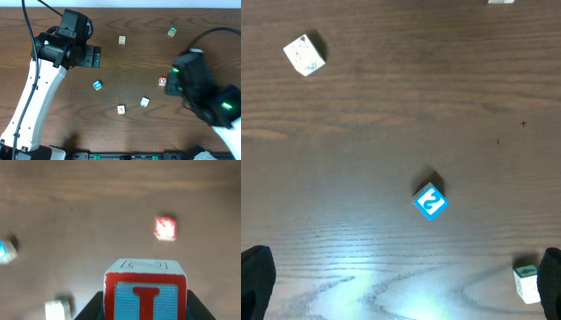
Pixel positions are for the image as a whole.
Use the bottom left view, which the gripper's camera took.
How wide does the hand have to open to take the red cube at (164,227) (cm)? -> 3.7cm, roughly.
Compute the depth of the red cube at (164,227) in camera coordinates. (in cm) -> It's 36.2cm away.
